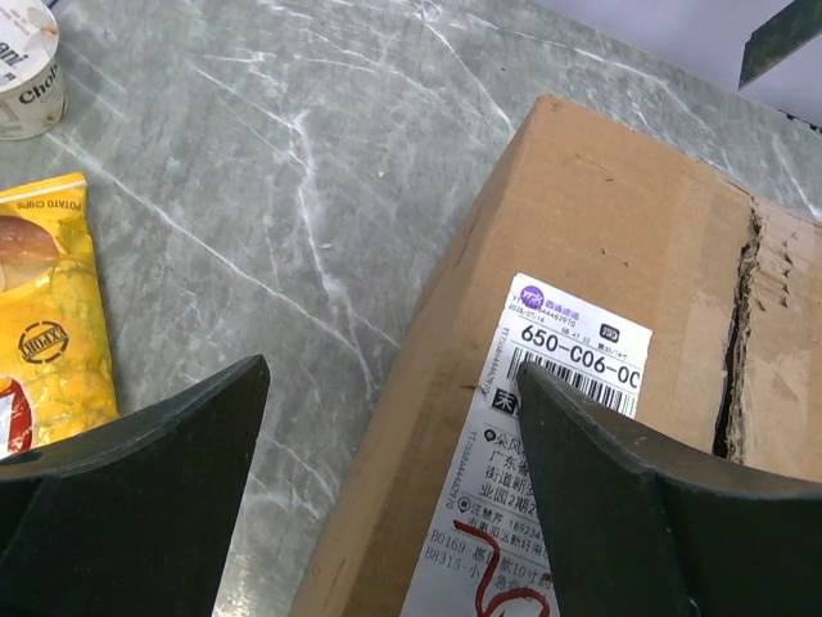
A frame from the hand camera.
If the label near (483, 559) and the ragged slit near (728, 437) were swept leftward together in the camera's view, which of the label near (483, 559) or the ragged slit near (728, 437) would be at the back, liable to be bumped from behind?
the ragged slit
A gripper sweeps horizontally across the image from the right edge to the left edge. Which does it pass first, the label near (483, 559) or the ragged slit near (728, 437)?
the ragged slit
